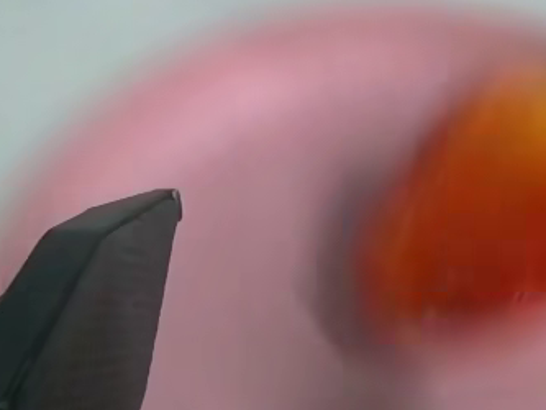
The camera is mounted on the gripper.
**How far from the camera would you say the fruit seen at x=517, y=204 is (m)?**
0.142

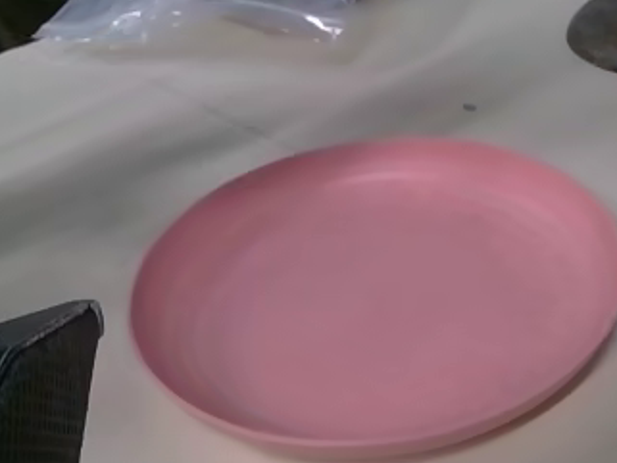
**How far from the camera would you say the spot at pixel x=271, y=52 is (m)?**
0.601

